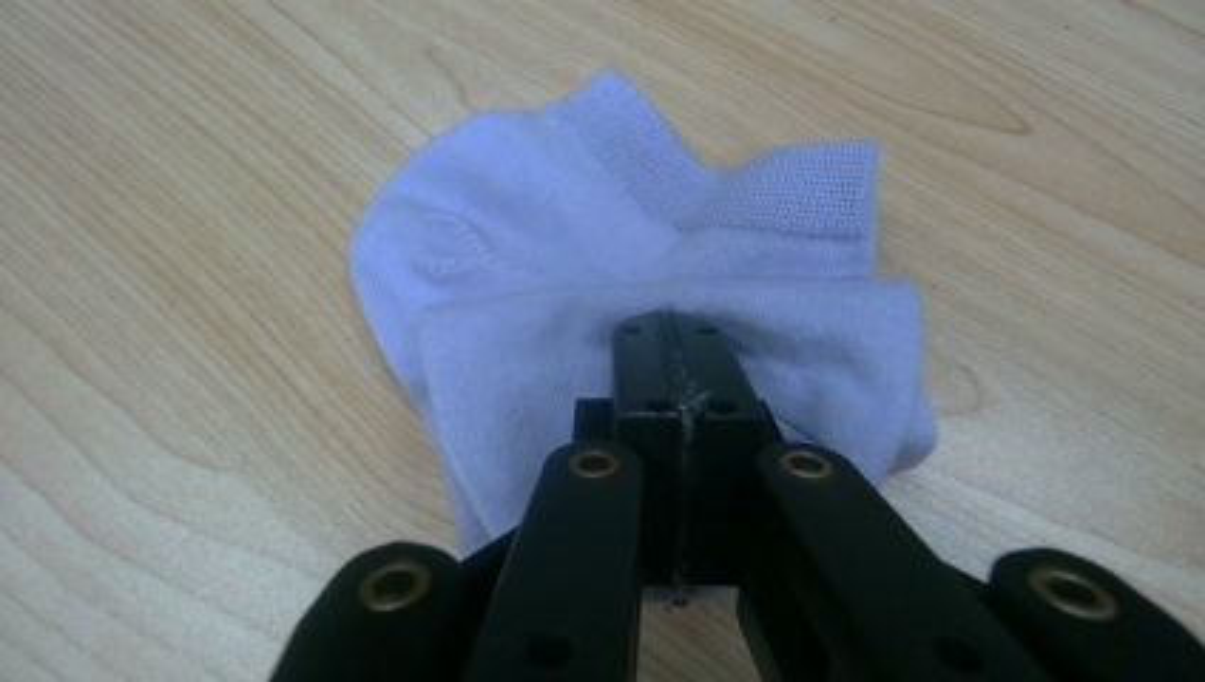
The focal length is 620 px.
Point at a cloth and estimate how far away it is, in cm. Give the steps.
Pixel: (555, 225)
Edge pixels: (375, 339), (873, 252)
Apparent span = √((873 - 375)² + (339 - 252)²) = 506 px
Actual span ≈ 8.7 cm
Depth = focal length · actual span / apparent span = 620 · 8.7 / 506 = 10.7 cm
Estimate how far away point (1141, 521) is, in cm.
10.9
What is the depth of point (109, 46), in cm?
14.4
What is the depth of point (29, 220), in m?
0.129
